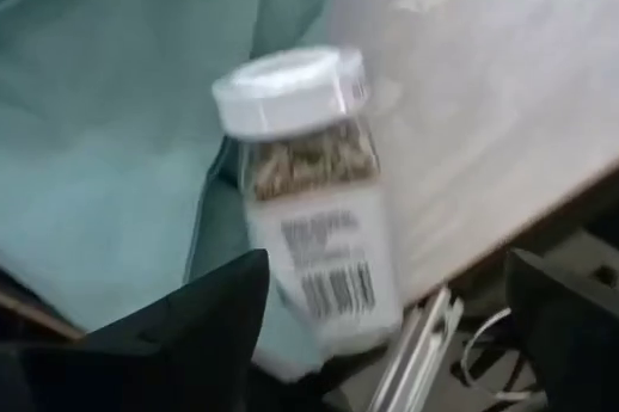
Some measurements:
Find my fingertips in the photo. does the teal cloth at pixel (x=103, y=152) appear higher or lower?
Higher.
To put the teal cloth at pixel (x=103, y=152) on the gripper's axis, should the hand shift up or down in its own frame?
Up.
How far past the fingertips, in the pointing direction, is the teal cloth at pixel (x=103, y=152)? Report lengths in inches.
2.2 in.
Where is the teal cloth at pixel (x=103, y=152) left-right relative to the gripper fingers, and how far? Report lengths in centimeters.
11.2 cm left.
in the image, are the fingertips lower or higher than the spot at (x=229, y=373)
Higher.
